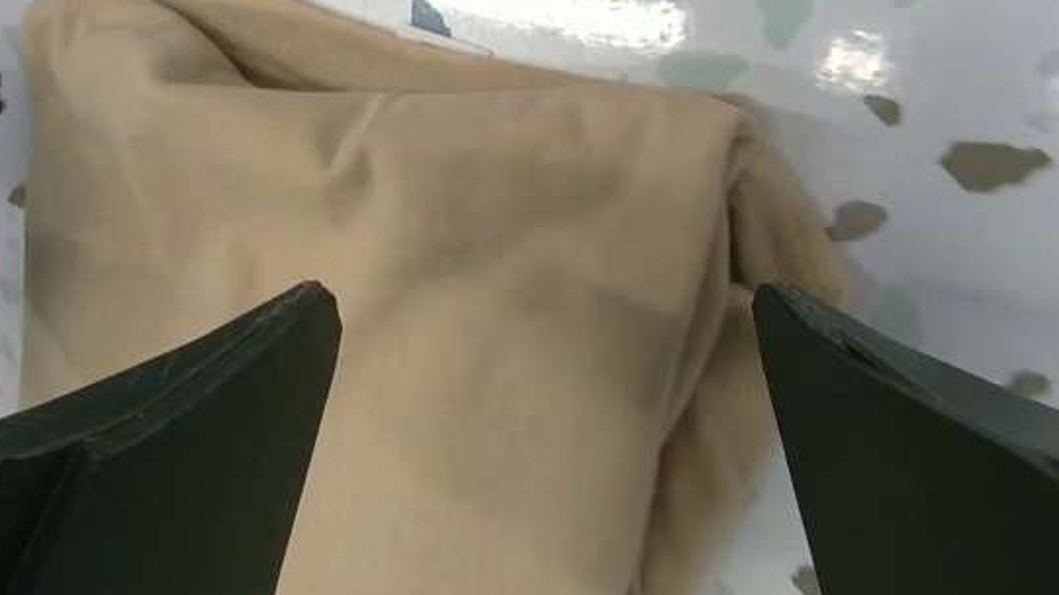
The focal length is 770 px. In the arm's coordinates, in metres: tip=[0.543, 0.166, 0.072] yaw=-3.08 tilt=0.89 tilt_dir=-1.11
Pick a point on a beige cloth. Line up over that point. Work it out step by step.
Beige cloth: at (545, 245)
Going straight down, the gripper lands at: (586, 282)
Gap right in the picture ≈ -0.011 m
Gap up in the picture ≈ 0.007 m
Picture right, in the arm's axes = (cos(yaw), sin(yaw)) = (cos(-3.08), sin(-3.08)) = (-0.998, -0.062)
Picture up, in the arm's axes = (-sin(yaw), cos(yaw)) = (0.062, -0.998)
Move = gap right · picture right + gap up · picture up = -0.011 · (-0.998, -0.062) + 0.007 · (0.062, -0.998) = (0.011, -0.006) m
Target = tip + move = (0.543, 0.166) + (0.011, -0.006) = (0.554, 0.160) m
Distance to move = √(0.011² + (-0.006)²) = 0.013 m
Lined up before the move (within 0.02 m)? 0.013 < 0.02, so yes
